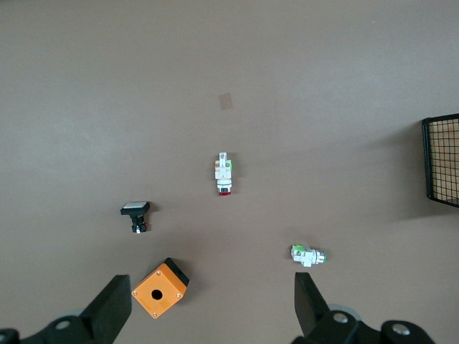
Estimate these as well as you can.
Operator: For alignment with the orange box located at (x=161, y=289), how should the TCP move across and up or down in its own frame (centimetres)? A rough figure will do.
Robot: left: 12 cm, down: 19 cm
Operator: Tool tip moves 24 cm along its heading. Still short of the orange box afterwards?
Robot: yes
